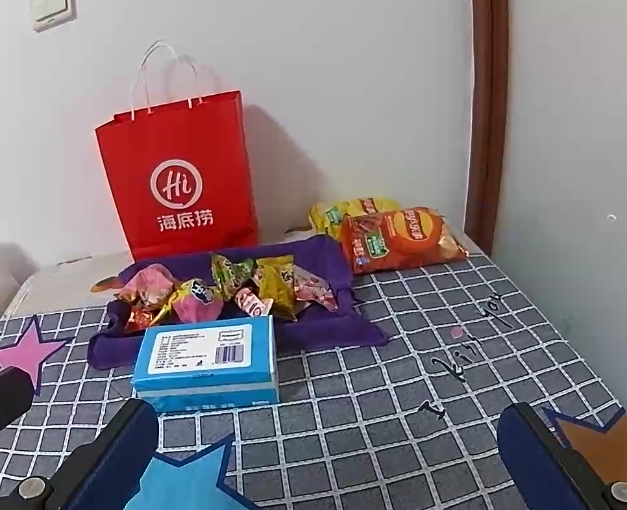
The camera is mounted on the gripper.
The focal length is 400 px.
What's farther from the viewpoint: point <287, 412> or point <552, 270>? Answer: Point <552, 270>
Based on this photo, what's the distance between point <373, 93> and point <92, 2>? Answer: 55.1 cm
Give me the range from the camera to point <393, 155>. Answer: 77.1 cm
